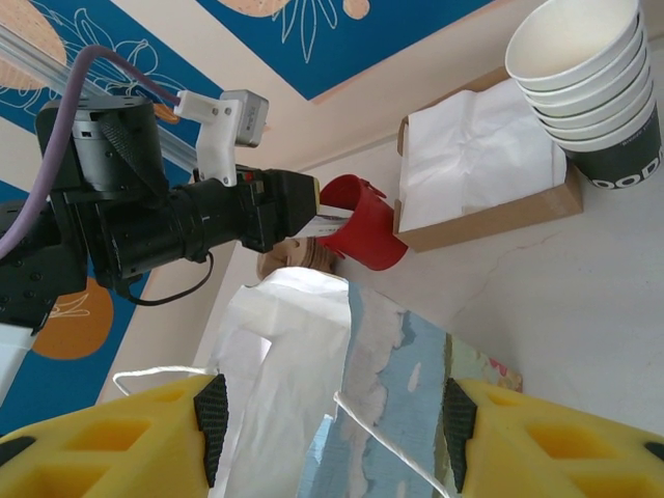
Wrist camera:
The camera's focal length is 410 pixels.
Prompt: In the actual world, the spot at pixel column 626, row 270 is how far from the bag near column 302, row 384? [m]
Response: 0.31 metres.

Prompt: Range to the bag near column 302, row 384? [m]
Response: 0.34 metres.

Prompt: Tell me if the spot at pixel column 412, row 118 is farther away than the spot at pixel column 98, row 175. Return a boolean.
Response: True

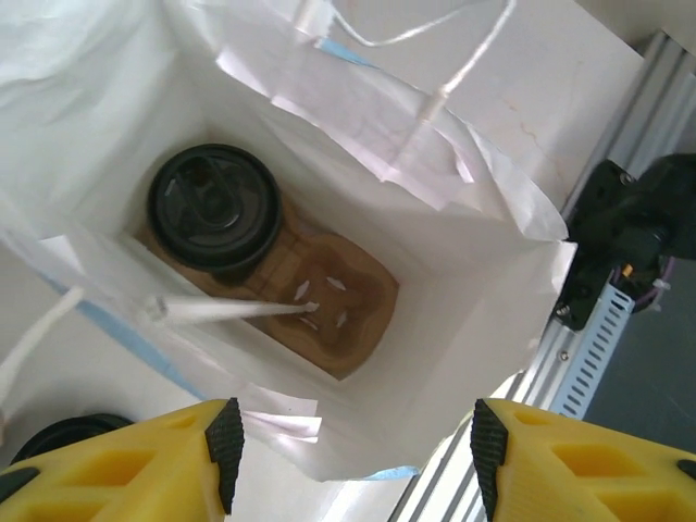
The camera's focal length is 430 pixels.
Prompt: In the actual world, the paper bag near column 435, row 273 is how far from the spot at pixel column 440, row 239? [m]
Response: 0.06 metres.

Prompt: Range to the cardboard carrier near column 338, row 299? [m]
Response: 0.41 metres.

Prompt: Tell me if the spot at pixel column 25, row 37 is farther away than the spot at pixel column 332, row 175. Return a boolean.
Response: False

